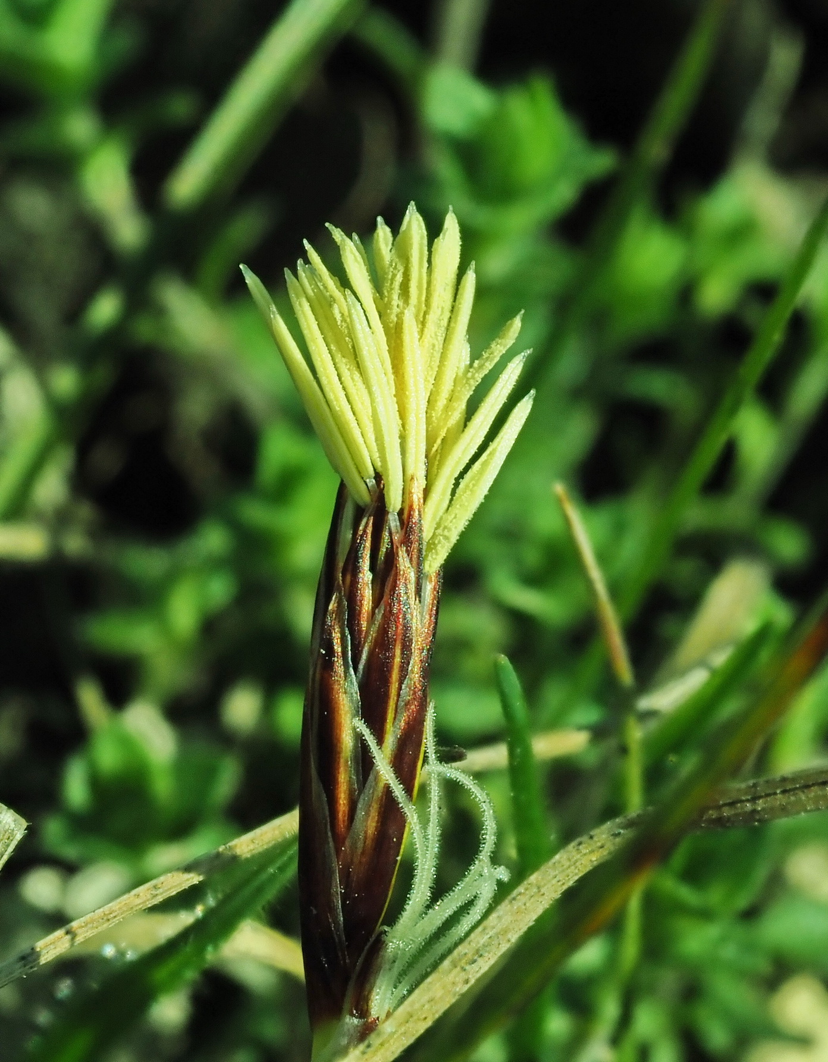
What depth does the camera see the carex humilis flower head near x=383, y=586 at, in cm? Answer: Approximately 3.6 cm
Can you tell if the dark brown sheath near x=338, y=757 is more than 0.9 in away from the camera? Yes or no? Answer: Yes
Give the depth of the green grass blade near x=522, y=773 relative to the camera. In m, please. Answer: Approximately 0.042 m
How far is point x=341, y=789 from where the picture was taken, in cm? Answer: Approximately 3.6 cm
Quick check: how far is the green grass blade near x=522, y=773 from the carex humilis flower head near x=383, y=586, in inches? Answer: Approximately 0.3 in
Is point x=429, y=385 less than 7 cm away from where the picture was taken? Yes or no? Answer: Yes
